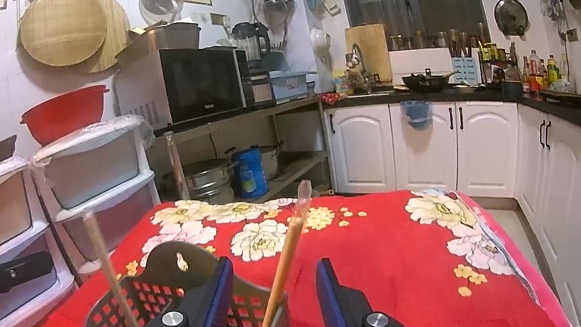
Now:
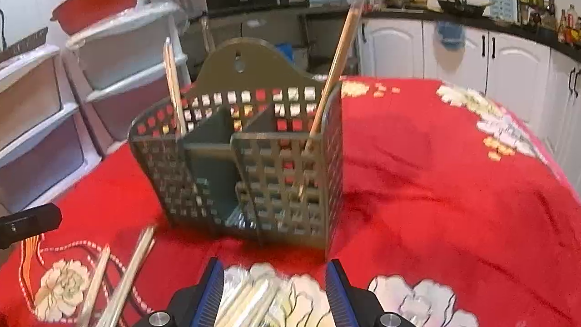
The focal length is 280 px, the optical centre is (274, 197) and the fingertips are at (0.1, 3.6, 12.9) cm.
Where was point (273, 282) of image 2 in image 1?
out of view
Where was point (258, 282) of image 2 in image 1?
out of view
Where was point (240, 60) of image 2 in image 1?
[184, 262]
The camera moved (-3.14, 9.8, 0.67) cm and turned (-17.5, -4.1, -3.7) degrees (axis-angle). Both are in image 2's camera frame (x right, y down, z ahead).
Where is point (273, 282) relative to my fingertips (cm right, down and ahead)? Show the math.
Match in image 1: out of view, so can't triangulate
Depth ≈ 21.0 cm
Right of the camera ≈ -0.1 cm
Down from the camera ≈ 6.6 cm
From the fingertips = (right, down, depth) − fingertips = (-0.1, 6.6, 21.0) − (0.1, 3.6, 12.9) = (-0.2, 3.0, 8.1) cm
Between the fingers? no
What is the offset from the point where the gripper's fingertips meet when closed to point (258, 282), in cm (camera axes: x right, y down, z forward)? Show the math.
Match in image 1: out of view, so can't triangulate
Depth ≈ 21.0 cm
Right of the camera ≈ -1.2 cm
Down from the camera ≈ 6.6 cm
From the fingertips = (right, down, depth) − fingertips = (-1.2, 6.6, 21.0) − (0.1, 3.6, 12.9) = (-1.3, 3.0, 8.1) cm
Between the fingers? no
